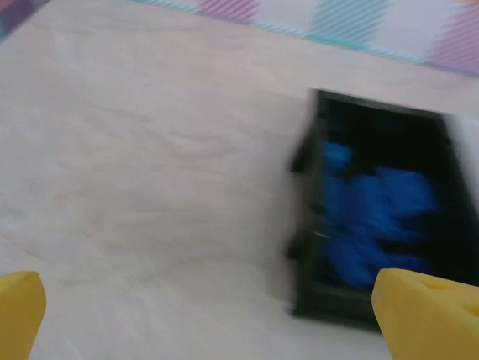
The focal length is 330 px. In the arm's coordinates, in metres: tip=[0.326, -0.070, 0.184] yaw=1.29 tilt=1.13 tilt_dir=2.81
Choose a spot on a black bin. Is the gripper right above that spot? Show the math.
Black bin: at (311, 297)
Spot straight below the gripper: below the picture
Error right in the picture ≈ 0.082 m
Error up in the picture ≈ 0.034 m
Picture right, in the arm's axes = (cos(yaw), sin(yaw)) = (cos(1.29), sin(1.29)) = (0.277, 0.961)
Picture up, in the arm's axes = (-sin(yaw), cos(yaw)) = (-0.961, 0.277)
Move = error right × picture right + error up × picture up = 0.082 × (0.277, 0.961) + 0.034 × (-0.961, 0.277) = (-0.010, 0.088) m
Goal = tip + move = (0.326, -0.070) + (-0.010, 0.088) = (0.316, 0.018) m
Length of the move = √((-0.010)² + 0.088²) = 0.089 m
Lined up (within 0.02 m)? 0.089 ≥ 0.02, so no
